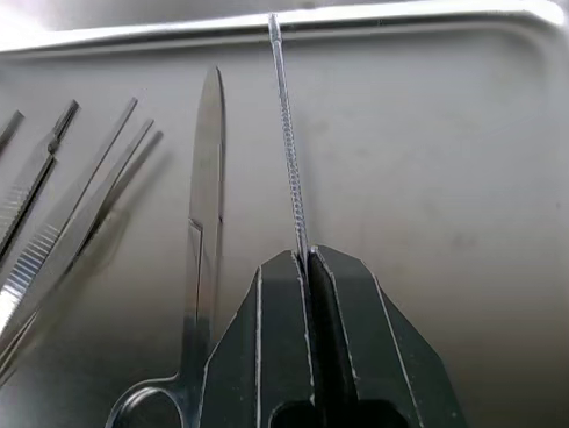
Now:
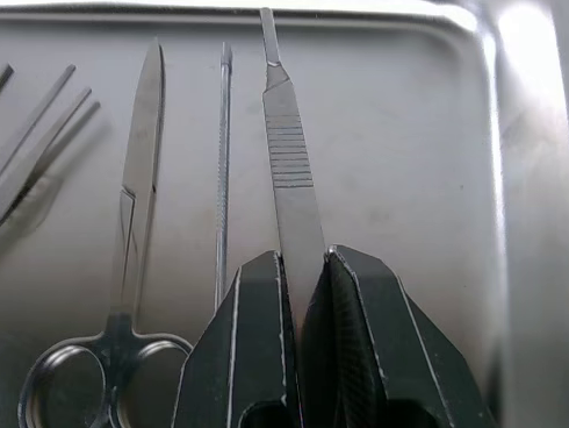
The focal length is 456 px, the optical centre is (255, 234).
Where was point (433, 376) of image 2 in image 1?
on the gripper
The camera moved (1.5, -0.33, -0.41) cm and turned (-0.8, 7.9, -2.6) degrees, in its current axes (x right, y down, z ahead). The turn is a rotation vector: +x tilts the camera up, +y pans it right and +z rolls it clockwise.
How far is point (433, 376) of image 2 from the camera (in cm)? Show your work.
Match in image 1: it moves with the camera, so can't triangulate
Depth ≈ 6.1 cm
